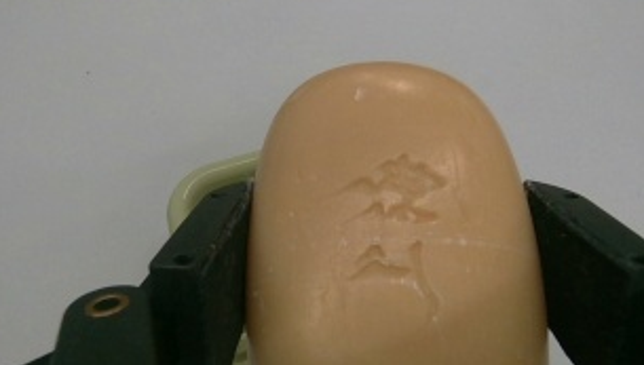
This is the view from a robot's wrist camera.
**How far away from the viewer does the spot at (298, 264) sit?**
0.077 metres

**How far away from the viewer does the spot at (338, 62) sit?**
0.258 metres

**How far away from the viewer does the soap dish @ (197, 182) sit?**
0.178 metres

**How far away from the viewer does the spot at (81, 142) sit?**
0.228 metres

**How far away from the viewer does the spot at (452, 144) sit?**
0.084 metres

